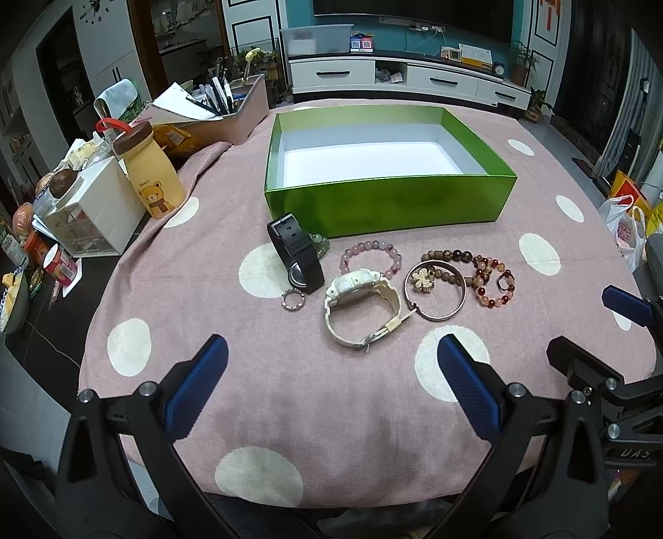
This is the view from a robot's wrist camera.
Tell me the distance between the black strap watch seen at 296,253 and the cream plastic wristwatch seen at 361,307. (in centimetres)
8 centimeters
distance from camera to the surface at 306,135 (centimetres)?
37 centimeters
closer to camera: the surface at 395,389 or the surface at 306,322?
The surface at 395,389
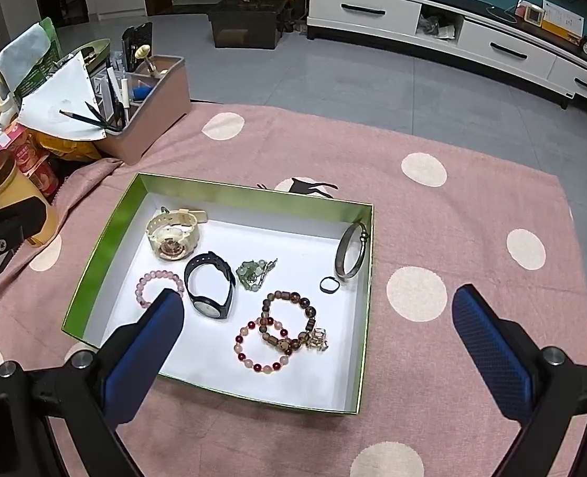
Tell me the distance between the green charm seen at 254,272 and the black watch seen at 210,284. (in centimetres)
5 centimeters
distance from camera to the green-walled box seen at 107,232 (centimetres)?
31 centimeters
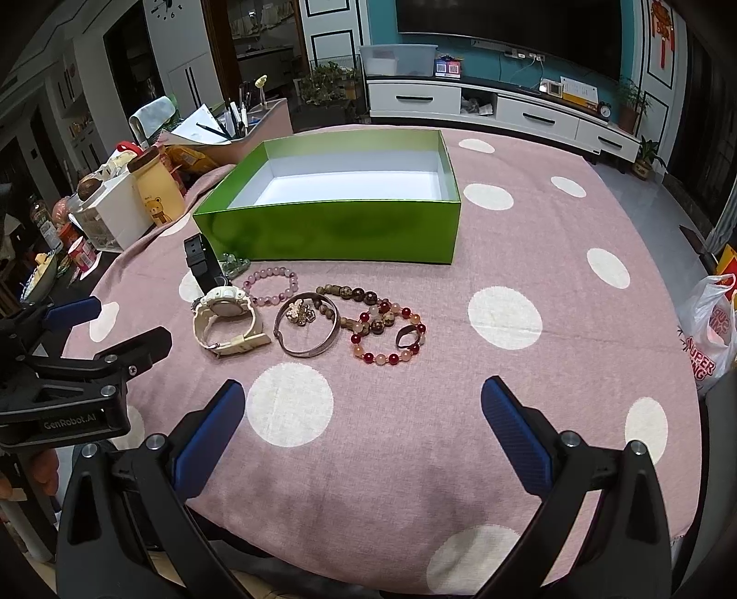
Tell me the distance between the surface at 416,369 and the pink polka-dot tablecloth seen at 530,240. (in centimetres)
21 centimeters
distance from camera to the pink polka-dot tablecloth seen at 530,240 (centimetres)?
29 centimeters
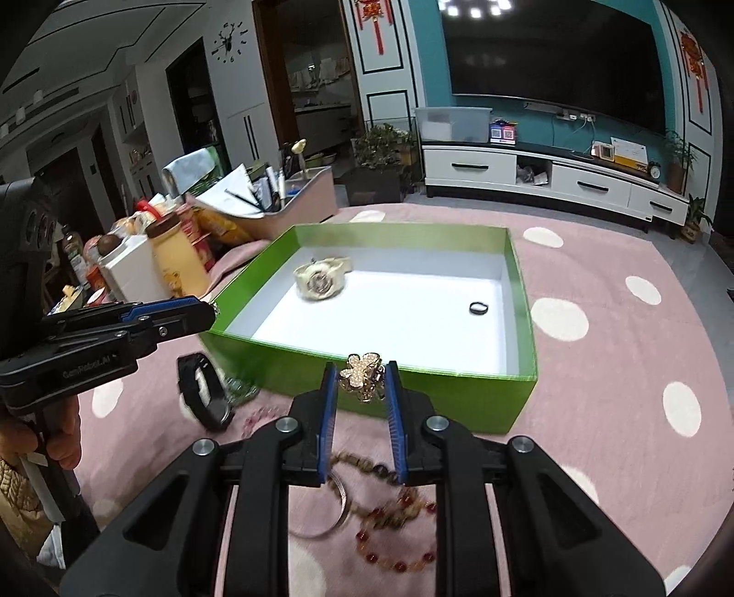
Tell me the distance between the brooch seen at 363,375 and the green box seen at 523,322. (in centimetres)
13 centimeters
distance from camera to the brooch seen at 363,375 (centimetres)?
13 centimeters
